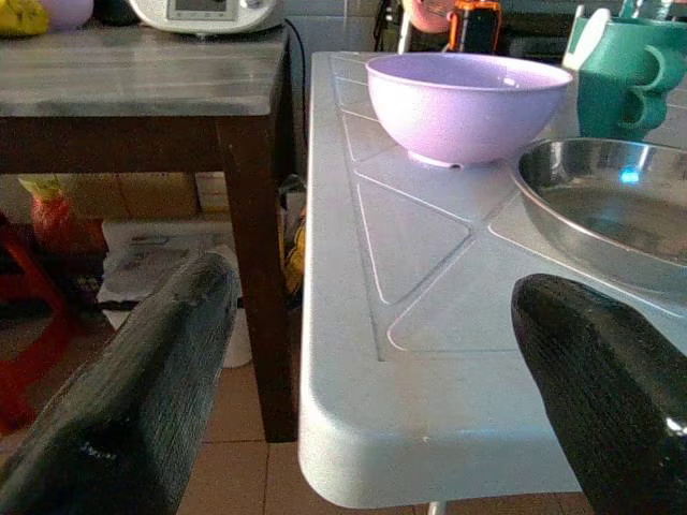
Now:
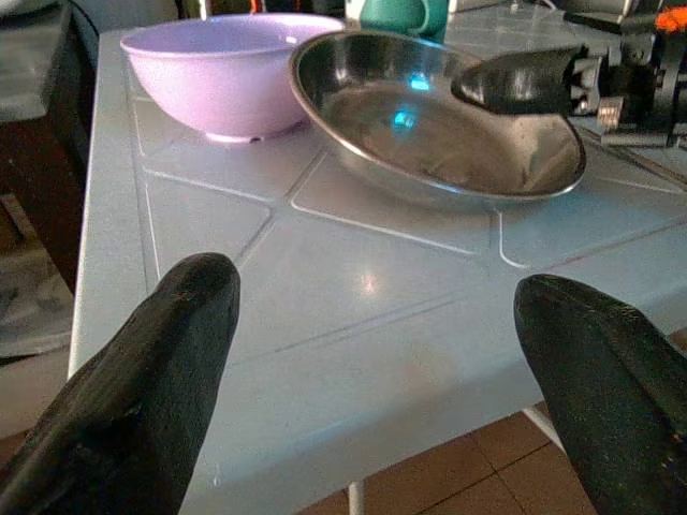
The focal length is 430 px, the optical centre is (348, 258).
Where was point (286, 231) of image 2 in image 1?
[482, 251]
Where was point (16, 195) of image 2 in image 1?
[225, 175]
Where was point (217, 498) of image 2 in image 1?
[420, 453]
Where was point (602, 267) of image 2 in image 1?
out of view
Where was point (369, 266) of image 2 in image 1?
hidden
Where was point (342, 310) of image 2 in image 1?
hidden
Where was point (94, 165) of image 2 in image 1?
[314, 162]
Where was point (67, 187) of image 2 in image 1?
[264, 175]
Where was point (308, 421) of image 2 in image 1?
[507, 415]
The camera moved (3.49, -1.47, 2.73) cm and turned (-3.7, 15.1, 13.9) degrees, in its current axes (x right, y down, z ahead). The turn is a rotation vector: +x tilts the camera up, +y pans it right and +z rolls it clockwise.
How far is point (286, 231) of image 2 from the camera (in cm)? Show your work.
In image 1: (482, 251)
Lens distortion: small
With the camera's turn undone = (482, 251) rotated by (3.7, -15.1, -13.9) degrees = (357, 207)
Disparity in x = 357 − 286 = 71 px
Pixels from centre = 357 − 348 = 9 px
Depth = (focal length × move right − pixels from centre × move ahead) / disparity = (430 × 3.49 − 9 × 2.73) / 71 = (1500.7 − 24.57) / 71 = 1476.13 / 71 = 20.8 cm
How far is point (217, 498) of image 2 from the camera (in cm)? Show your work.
In image 1: (420, 453)
Lens distortion: small
With the camera's turn undone = (420, 453) rotated by (3.7, -15.1, -13.9) degrees = (346, 408)
Disparity in x = 346 − 217 = 129 px
Pixels from centre = 346 − 348 = -2 px
Depth = (focal length × move right − pixels from centre × move ahead) / disparity = (430 × 3.49 − (-2) × 2.73) / 129 = (1500.7 − (-5.46)) / 129 = 1506.16 / 129 = 11.7 cm
